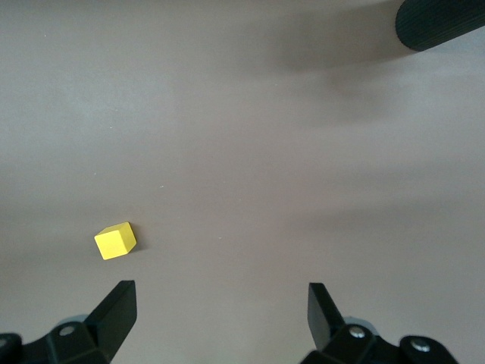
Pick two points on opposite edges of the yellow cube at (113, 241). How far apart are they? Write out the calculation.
Physical span ~ 6.6 cm
Edge pixels: (98, 247), (133, 234)
Span in pixels = sqrt((133 - 98)**2 + (247 - 234)**2) = 37 px
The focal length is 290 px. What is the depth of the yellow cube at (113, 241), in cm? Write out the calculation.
Distance = focal length * physical span / span in pixels = 290 * 6.6 / 37 = 51.7 cm
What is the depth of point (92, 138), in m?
0.549
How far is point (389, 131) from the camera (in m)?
0.544
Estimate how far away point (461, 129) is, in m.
0.543
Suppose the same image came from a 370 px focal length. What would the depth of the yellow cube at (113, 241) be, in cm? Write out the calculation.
Distance = focal length * physical span / span in pixels = 370 * 6.6 / 37 = 66.0 cm
